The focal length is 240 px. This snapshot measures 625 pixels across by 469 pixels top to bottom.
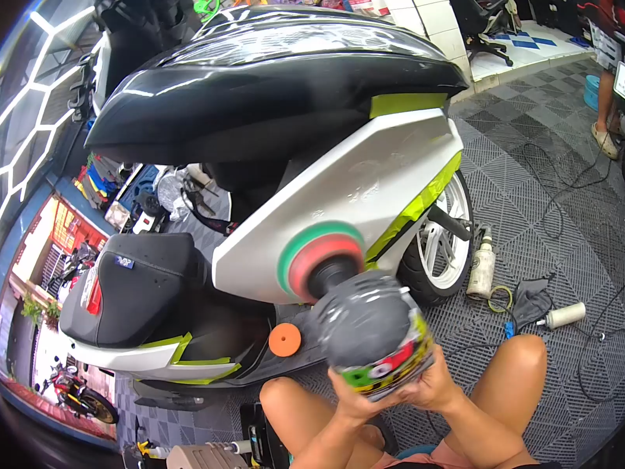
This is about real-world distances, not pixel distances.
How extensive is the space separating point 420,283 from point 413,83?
48.5cm

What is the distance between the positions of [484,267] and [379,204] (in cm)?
64.8

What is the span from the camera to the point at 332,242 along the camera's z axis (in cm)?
20.1

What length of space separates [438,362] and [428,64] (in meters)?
0.29

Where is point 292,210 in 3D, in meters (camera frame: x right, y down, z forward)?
(-0.016, -0.019, 0.195)

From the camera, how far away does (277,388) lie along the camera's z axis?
1.397 ft

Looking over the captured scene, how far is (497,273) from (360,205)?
774 mm

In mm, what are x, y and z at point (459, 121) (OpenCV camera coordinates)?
(840, -661, 1087)

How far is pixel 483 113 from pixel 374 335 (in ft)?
5.06

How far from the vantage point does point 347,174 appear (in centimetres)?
18.3

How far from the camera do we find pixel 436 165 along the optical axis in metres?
0.23

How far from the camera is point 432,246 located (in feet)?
2.00

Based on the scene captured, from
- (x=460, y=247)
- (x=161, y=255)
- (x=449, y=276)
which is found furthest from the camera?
(x=460, y=247)

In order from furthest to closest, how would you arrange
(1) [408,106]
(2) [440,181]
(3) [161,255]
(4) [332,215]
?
(3) [161,255] → (2) [440,181] → (4) [332,215] → (1) [408,106]

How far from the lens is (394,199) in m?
0.22

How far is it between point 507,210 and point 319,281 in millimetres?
950

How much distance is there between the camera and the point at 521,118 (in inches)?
32.88

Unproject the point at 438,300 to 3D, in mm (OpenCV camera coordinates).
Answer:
(343, 184, 578)

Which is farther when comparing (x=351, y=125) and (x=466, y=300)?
(x=466, y=300)

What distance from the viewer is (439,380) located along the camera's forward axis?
20.3 cm

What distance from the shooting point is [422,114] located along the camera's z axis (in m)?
0.16
